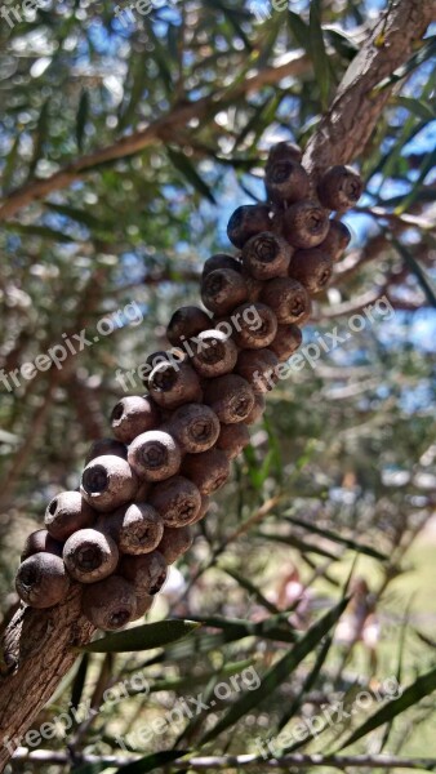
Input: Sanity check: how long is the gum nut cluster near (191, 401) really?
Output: 6.4 cm
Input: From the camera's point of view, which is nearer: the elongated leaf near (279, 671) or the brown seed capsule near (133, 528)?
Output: the brown seed capsule
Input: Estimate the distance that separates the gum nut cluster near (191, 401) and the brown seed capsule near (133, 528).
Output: 1.8 cm
